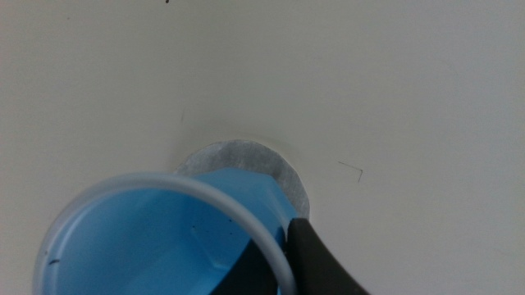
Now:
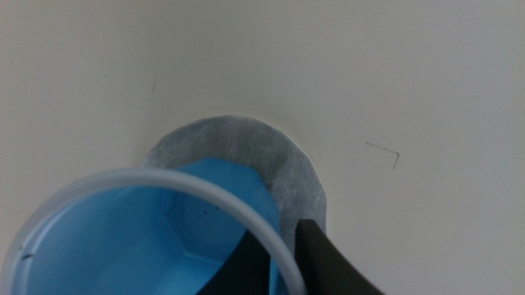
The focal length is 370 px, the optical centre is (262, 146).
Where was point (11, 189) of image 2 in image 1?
[74, 200]
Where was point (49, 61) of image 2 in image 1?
[112, 105]
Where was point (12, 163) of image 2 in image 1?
[77, 180]
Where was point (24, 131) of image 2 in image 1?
[88, 156]
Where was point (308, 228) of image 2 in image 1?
on the gripper
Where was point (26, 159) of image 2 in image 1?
[88, 177]
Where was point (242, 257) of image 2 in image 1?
on the gripper
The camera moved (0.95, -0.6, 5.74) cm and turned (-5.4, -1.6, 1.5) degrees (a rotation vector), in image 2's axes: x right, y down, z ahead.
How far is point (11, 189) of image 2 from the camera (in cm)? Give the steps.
Match in image 1: (74, 200)
Lens distortion: small
Without the rotation = (74, 200) rotated by (5.4, 1.6, -1.5) degrees = (90, 169)
Shift in x = 90 - 11 = 79 px
Pixels from centre = 90 - 262 = -172 px
Depth = (focal length * move right - pixels from centre * move ahead) / shift = (370 * 0.95 - (-172) * 5.74) / 79 = (351.5 - (-987.28)) / 79 = 1338.78 / 79 = 16.9 cm
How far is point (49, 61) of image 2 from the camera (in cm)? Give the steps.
Match in image 1: (112, 105)
Lens distortion: small
Without the rotation = (112, 105) rotated by (5.4, 1.6, -1.5) degrees = (120, 74)
Shift in x = 120 - 49 = 71 px
Pixels from centre = 120 - 262 = -142 px
Depth = (focal length * move right - pixels from centre * move ahead) / shift = (370 * 0.95 - (-142) * 5.74) / 71 = (351.5 - (-815.08)) / 71 = 1166.58 / 71 = 16.4 cm
